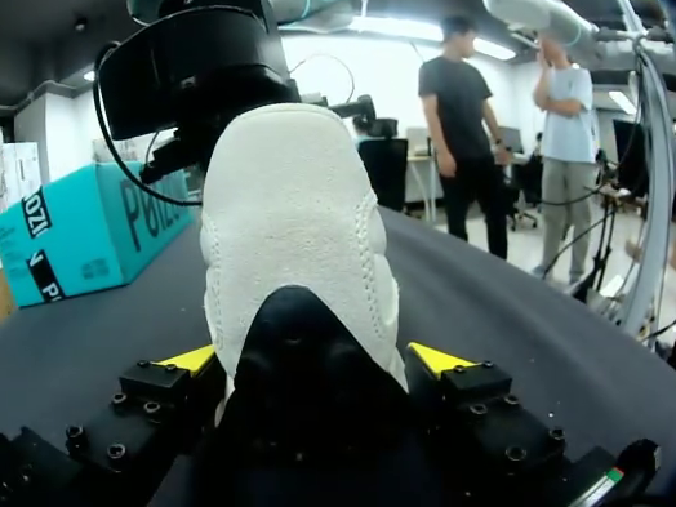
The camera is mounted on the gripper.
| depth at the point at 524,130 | 358 cm |
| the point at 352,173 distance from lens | 9 cm |
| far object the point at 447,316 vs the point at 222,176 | the point at 447,316 |
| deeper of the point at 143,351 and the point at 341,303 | the point at 143,351 |
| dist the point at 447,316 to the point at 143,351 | 21 cm |
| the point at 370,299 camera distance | 8 cm |
